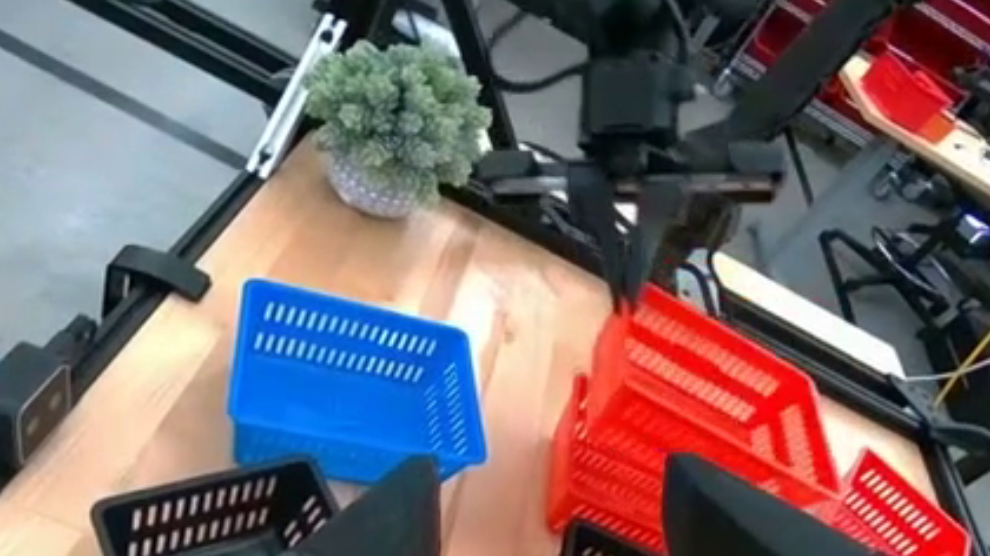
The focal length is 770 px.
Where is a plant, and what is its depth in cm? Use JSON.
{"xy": [392, 100], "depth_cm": 57.6}
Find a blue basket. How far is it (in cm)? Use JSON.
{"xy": [357, 387], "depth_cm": 52.5}
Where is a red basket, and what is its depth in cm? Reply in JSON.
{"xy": [889, 517], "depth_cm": 66.1}
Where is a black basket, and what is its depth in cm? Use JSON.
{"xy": [194, 533], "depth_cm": 38.8}
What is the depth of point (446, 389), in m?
0.519
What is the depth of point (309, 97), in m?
0.584
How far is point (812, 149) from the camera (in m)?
4.351
